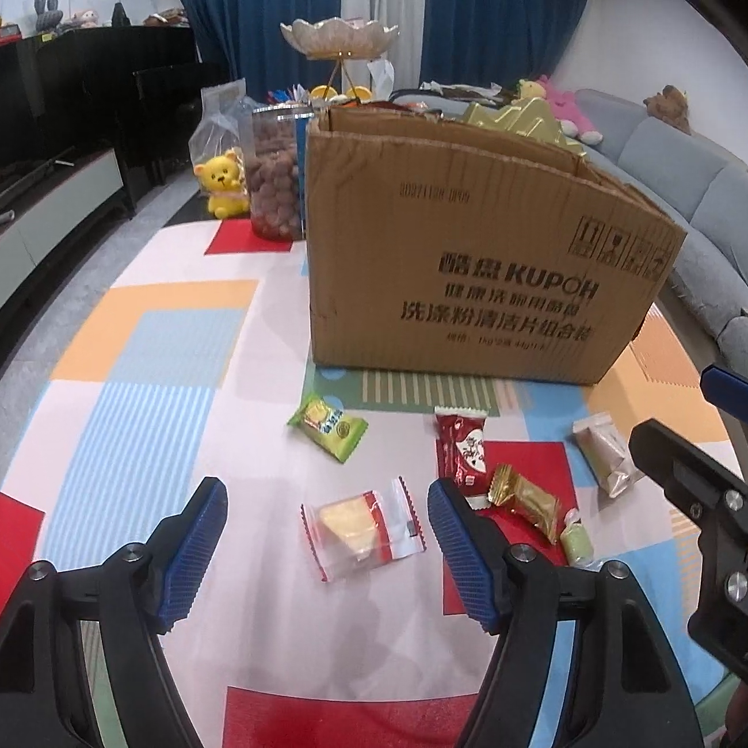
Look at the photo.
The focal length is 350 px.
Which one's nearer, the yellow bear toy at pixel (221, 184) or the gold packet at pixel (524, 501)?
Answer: the gold packet
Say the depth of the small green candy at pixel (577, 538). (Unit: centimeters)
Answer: approx. 15.3 cm
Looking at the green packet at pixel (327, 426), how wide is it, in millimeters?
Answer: approx. 23 mm
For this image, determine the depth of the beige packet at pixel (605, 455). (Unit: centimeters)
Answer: approx. 17.4 cm
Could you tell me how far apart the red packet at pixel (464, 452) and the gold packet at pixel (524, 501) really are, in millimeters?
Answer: approx. 45 mm
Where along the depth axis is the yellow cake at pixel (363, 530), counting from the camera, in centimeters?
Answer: approx. 16.4 cm
